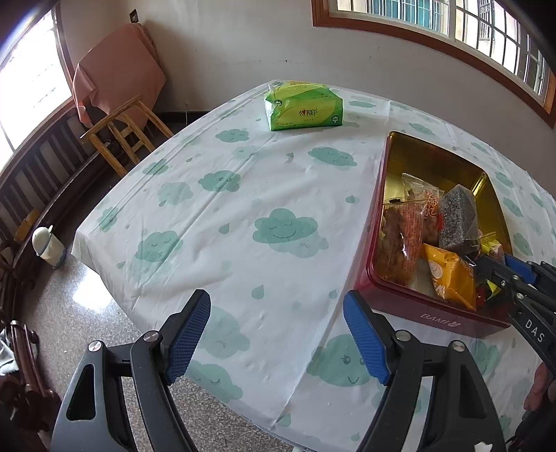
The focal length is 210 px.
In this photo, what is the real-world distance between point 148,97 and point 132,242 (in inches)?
79.85

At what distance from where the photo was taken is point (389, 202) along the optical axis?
7.51 inches

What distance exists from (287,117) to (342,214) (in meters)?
0.208

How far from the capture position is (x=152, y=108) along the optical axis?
1520 mm

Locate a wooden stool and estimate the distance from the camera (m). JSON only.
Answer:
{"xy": [122, 136], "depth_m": 0.736}

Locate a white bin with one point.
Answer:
(47, 247)

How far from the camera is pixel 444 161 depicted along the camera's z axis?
0.756 feet

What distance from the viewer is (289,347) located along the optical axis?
6.18 inches

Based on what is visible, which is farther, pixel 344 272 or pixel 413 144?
pixel 413 144

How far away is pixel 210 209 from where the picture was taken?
0.251 meters

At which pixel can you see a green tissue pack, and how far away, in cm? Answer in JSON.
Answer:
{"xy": [304, 104], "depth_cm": 31.5}

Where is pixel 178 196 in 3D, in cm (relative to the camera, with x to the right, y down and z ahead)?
(-13.6, -5.5, 27.3)

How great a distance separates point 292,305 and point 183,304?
0.103m

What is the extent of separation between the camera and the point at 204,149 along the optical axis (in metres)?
0.338

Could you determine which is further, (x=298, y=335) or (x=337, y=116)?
(x=337, y=116)

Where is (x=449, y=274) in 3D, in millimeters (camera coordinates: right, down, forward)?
(129, 28, 119)

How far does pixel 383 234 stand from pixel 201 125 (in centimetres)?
42.2

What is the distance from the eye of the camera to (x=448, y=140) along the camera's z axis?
324mm

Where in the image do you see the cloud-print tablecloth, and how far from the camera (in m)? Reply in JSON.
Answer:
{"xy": [243, 195], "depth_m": 0.259}

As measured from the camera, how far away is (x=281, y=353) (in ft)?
0.507
